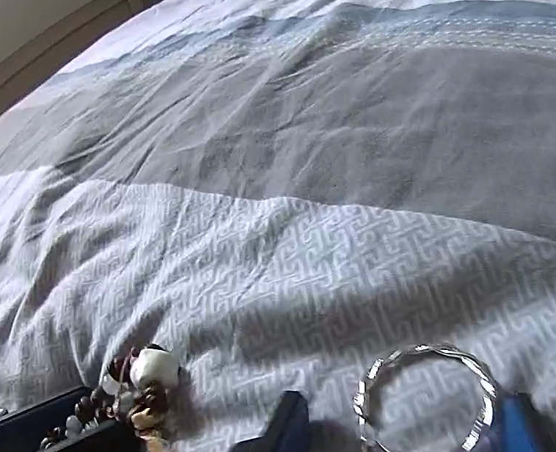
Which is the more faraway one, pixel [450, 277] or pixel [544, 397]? Pixel [450, 277]
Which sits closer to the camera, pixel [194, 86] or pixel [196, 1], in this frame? Pixel [194, 86]
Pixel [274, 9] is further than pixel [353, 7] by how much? ~10 cm
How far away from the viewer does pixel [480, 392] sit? ~10 cm
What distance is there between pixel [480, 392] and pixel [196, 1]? ~85 cm
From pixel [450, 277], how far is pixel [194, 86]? ~28 cm
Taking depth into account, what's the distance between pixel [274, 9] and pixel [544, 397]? ~50 cm
